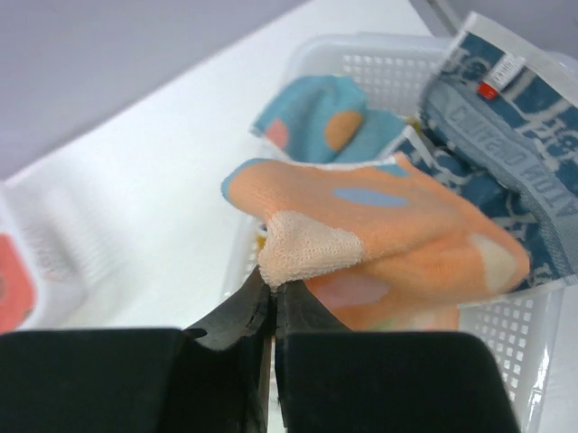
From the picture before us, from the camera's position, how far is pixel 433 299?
0.543 ft

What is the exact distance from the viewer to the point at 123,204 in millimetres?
485

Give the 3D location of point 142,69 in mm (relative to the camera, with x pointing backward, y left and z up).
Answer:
(-481, 202, 203)

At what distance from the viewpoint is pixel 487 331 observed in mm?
323

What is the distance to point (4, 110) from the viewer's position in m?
0.444

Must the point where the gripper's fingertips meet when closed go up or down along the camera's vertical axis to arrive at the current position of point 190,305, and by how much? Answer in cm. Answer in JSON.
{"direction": "down", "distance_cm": 8.7}

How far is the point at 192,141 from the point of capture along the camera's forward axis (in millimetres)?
478

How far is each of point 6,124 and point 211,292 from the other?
1.154 feet

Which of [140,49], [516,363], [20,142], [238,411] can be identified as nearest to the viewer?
[238,411]

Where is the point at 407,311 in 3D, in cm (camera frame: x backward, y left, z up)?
(-16.7, -5.5, -4.3)

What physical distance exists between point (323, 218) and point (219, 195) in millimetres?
334

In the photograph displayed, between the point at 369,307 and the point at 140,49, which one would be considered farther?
the point at 140,49

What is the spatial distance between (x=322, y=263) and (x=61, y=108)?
0.508 metres

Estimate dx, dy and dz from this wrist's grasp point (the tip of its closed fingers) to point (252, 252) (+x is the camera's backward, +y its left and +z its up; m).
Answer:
(-0.182, 0.030, -0.011)

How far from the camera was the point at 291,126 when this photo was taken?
33.8cm

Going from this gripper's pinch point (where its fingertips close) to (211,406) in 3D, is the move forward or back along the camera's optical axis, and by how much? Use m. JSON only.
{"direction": "back", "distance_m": 0.103}

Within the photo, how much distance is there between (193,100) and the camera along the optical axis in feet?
1.605

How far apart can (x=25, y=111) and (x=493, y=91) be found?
545mm

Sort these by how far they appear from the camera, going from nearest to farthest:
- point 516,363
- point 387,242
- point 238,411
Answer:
point 238,411 → point 387,242 → point 516,363

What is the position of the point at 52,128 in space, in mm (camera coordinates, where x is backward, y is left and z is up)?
(-503, 339, 129)

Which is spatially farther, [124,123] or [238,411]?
[124,123]

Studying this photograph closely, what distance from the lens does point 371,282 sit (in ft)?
0.496

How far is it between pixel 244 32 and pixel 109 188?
0.288 meters

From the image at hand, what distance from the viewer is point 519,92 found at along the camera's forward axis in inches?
12.16

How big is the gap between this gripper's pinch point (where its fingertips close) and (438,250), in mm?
73

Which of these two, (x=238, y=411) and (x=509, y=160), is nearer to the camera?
(x=238, y=411)

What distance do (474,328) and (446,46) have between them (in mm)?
266
